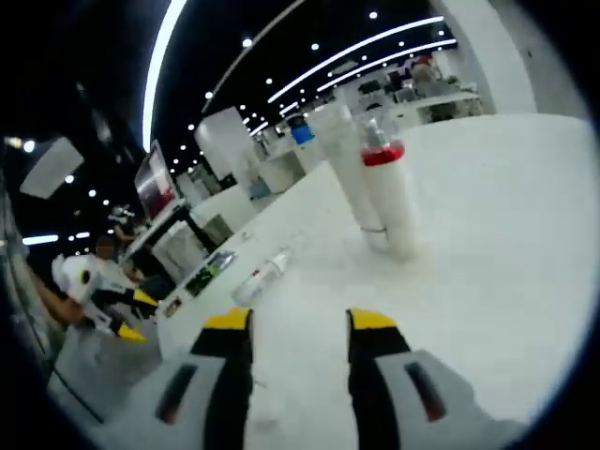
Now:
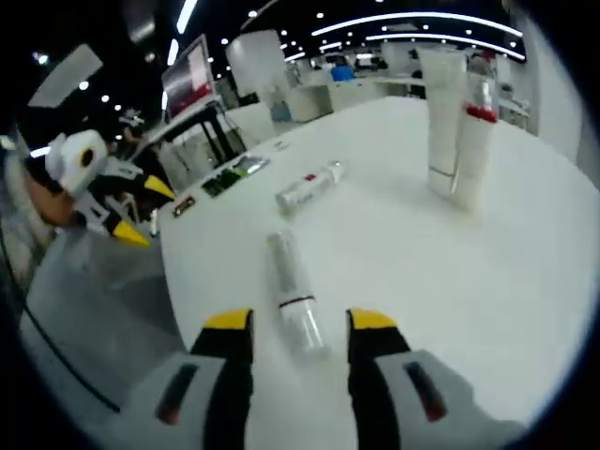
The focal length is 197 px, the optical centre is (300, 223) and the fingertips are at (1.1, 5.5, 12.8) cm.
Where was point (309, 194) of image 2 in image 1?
[258, 289]
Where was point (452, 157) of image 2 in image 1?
[374, 212]
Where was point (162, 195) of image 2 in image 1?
[149, 304]
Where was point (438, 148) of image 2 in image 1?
[359, 209]
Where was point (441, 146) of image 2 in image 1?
[360, 206]
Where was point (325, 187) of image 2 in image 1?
[271, 278]
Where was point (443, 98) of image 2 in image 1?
[343, 158]
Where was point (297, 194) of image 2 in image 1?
[248, 291]
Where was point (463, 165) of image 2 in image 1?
[387, 217]
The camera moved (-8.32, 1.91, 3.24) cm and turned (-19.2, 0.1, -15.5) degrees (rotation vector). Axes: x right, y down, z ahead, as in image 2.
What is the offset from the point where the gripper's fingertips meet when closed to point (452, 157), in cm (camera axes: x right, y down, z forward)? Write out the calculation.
Match in image 1: (374, 212)
Lens distortion: too large to triangulate
Depth ≈ 16.9 cm
Right of the camera ≈ 17.8 cm
Down from the camera ≈ -7.8 cm
Offset = (right, down, depth) - fingertips = (17.8, -7.8, 16.9) - (1.1, 5.5, 12.8) = (16.7, -13.3, 4.1) cm
Between the fingers? no
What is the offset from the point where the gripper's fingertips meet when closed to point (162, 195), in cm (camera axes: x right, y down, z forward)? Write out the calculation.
Match in image 1: (149, 304)
Lens distortion: too large to triangulate
Depth ≈ 21.2 cm
Right of the camera ≈ -18.2 cm
Down from the camera ≈ -3.7 cm
Offset = (right, down, depth) - fingertips = (-18.2, -3.7, 21.2) - (1.1, 5.5, 12.8) = (-19.3, -9.2, 8.4) cm
Between the fingers? no
